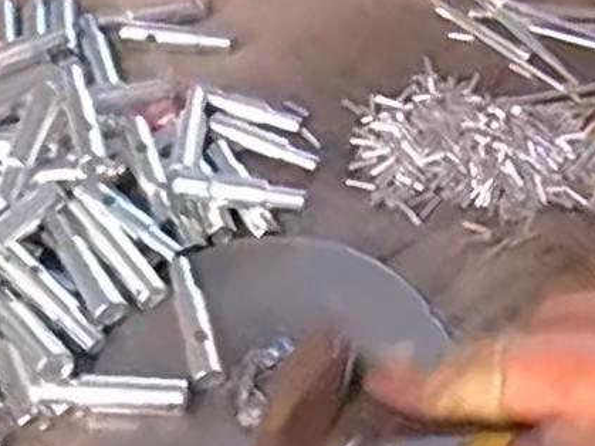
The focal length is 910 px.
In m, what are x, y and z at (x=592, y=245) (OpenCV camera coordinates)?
(0.121, 0.009, 0.368)

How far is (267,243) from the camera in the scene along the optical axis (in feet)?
1.17

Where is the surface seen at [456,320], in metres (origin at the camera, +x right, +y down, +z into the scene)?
(0.061, 0.037, 0.346)

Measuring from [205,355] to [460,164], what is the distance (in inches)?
5.47

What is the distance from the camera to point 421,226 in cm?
37.2

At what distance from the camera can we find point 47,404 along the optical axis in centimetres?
30.9

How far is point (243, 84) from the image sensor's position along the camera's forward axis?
0.42 m

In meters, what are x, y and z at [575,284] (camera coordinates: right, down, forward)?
(0.111, 0.025, 0.358)

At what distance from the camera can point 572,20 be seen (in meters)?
0.45

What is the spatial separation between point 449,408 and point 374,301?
0.11m

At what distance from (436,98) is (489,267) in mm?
86

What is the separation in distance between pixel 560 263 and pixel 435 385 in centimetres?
14.9

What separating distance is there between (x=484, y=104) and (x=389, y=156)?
0.171 ft

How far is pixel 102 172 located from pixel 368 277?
11.2cm

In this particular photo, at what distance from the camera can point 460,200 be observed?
1.241ft

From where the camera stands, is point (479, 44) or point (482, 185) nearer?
point (482, 185)

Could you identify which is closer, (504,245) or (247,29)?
(504,245)

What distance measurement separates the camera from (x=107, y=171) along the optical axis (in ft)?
1.19

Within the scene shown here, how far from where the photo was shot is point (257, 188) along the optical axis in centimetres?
35.6

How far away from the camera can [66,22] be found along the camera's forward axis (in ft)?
1.41
